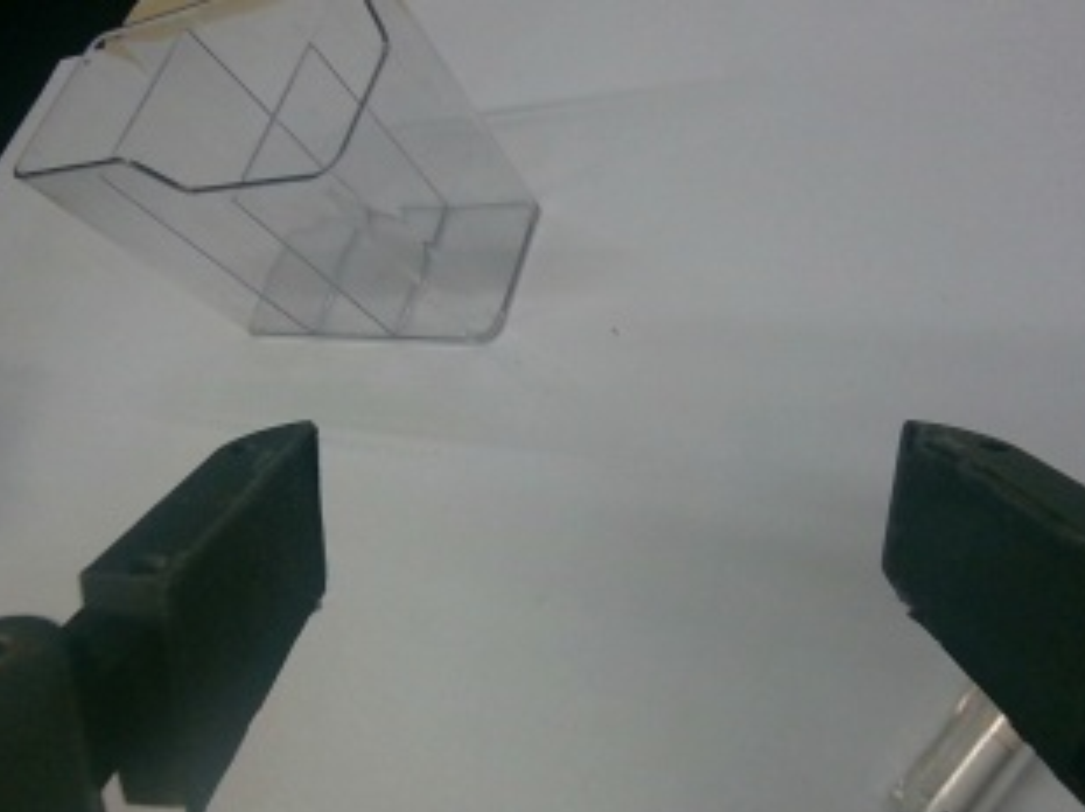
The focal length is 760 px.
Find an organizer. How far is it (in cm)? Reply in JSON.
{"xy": [264, 141], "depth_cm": 21.9}
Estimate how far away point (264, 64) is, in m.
0.248
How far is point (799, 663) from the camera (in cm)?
17.3
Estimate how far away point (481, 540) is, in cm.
22.6
